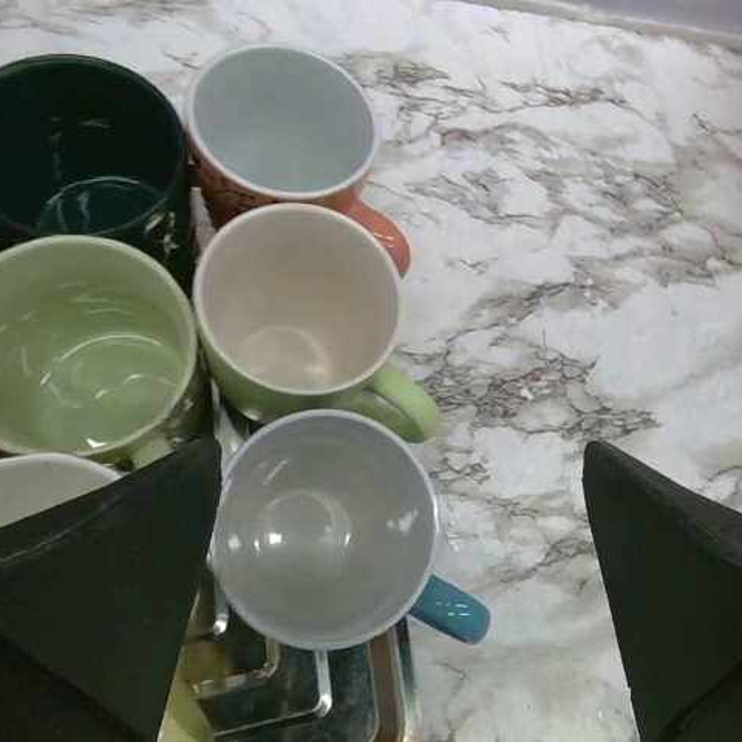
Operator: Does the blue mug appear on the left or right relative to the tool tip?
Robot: left
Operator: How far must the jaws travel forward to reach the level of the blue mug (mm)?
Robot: roughly 30 mm
